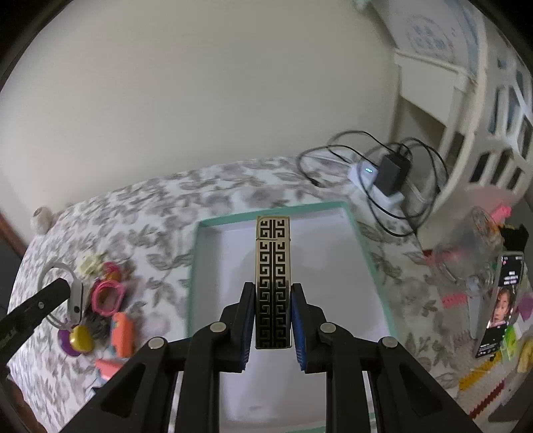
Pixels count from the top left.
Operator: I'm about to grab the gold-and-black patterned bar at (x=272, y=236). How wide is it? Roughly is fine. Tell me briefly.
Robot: 2 cm
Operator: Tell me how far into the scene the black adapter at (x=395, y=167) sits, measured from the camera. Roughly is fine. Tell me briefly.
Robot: Around 26 cm.
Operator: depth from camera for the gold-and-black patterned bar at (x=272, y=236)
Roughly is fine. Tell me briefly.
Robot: Approximately 12 cm.
